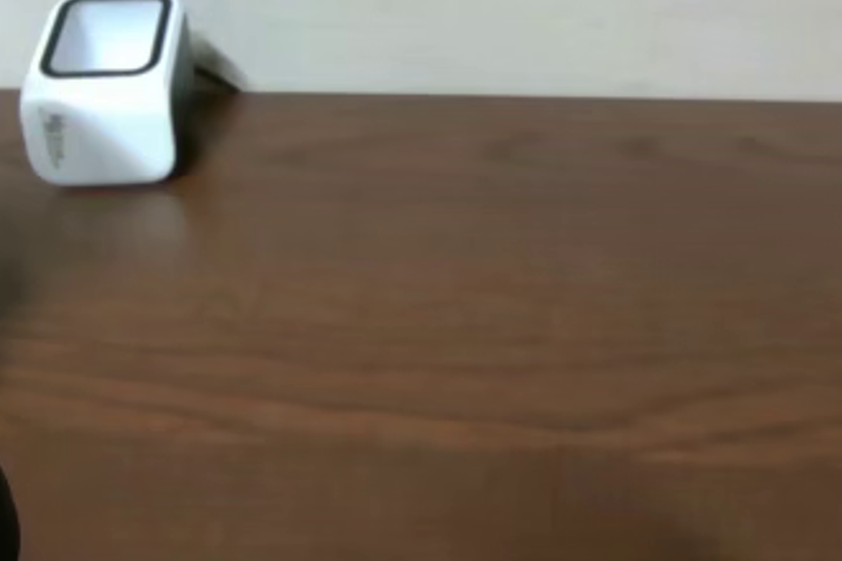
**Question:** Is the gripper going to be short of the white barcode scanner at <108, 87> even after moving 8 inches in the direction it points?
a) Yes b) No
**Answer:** a) Yes

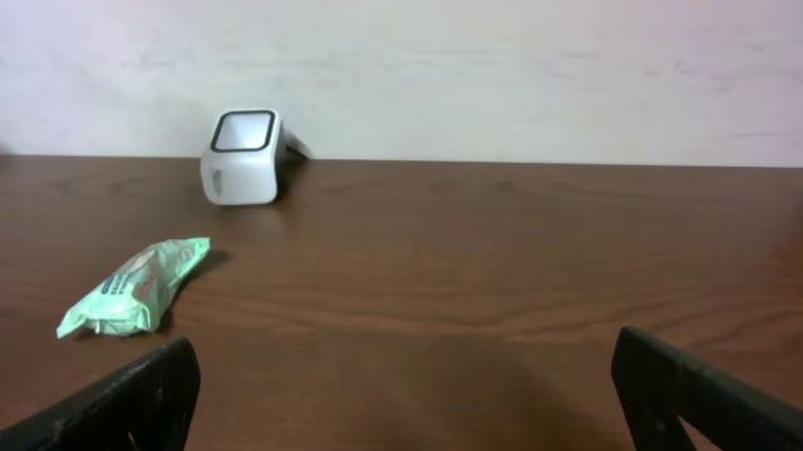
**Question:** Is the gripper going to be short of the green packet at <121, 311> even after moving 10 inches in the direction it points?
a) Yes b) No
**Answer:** b) No

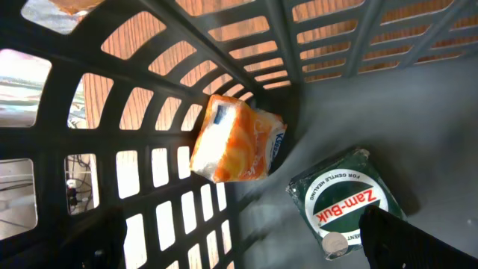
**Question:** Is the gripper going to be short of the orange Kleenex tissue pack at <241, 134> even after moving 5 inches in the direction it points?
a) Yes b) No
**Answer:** b) No

